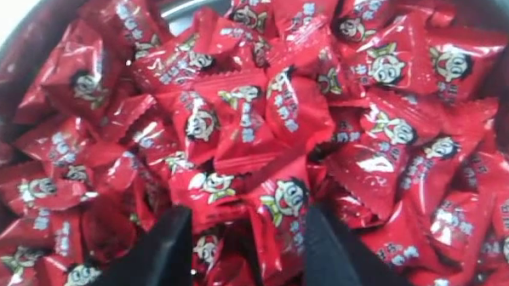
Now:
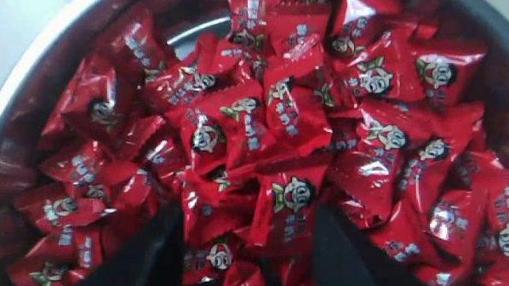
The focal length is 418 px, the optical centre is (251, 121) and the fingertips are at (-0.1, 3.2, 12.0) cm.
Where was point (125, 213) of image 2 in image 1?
[108, 198]
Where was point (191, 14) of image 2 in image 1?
out of view
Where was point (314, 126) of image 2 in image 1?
[315, 120]
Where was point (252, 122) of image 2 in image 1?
[250, 111]
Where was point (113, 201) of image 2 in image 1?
[96, 184]
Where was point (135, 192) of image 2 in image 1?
[120, 176]
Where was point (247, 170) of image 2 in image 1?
[239, 163]
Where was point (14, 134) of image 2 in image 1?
out of view
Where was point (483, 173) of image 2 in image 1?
[492, 175]
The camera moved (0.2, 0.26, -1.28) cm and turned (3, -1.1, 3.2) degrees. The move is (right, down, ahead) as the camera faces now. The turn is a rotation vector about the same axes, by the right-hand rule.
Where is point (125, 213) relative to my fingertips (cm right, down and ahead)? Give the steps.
Match in image 1: (108, 198)
Lens distortion: small
Without the rotation = (108, 198) rotated by (-3, 1.1, -3.2) degrees = (120, 228)
Disparity in y = 228 − 213 = 15 px
Pixels from centre = 228 − 121 = 107 px
Depth = (focal length × move down − pixels from centre × move ahead) / disparity = (418 × 0.26 − 107 × (-1.28)) / 15 = (108.68 − (-136.96)) / 15 = 245.64 / 15 = 16.4 cm
Right of the camera = (x − centre x) × depth / focal length = (125 − 251) × 16.4 / 418 = -4.9 cm
Down from the camera = (y − centre y) × depth / focal length = (213 − 121) × 16.4 / 418 = 3.6 cm
From the fingertips = (right, down, depth) − fingertips = (-4.9, 3.6, 16.4) − (-0.1, 3.2, 12.0) = (-4.8, 0.4, 4.4) cm
Between the fingers? no
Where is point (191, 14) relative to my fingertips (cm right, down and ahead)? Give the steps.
Match in image 1: out of view, so can't triangulate
Depth ≈ 20.4 cm
Right of the camera = (x − centre x) × depth / focal length = (191 − 251) × 20.4 / 418 = -2.9 cm
Down from the camera = (y − centre y) × depth / focal length = (14 − 121) × 20.4 / 418 = -5.2 cm
From the fingertips = (right, down, depth) − fingertips = (-2.9, -5.2, 20.4) − (-0.1, 3.2, 12.0) = (-2.8, -8.4, 8.4) cm
Between the fingers? no
